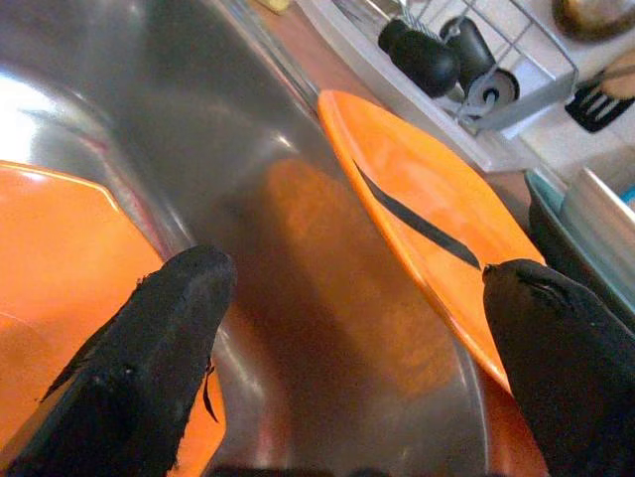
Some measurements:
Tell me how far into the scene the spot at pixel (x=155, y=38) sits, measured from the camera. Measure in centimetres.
26.3 centimetres
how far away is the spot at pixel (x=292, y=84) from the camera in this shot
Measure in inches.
9.6 inches
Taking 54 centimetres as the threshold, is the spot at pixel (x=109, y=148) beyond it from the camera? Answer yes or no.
No
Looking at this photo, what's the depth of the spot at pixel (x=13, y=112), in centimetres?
27.0 centimetres
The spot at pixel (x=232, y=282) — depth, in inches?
4.0 inches
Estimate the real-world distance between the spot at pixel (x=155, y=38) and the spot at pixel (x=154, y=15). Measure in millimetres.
13 millimetres
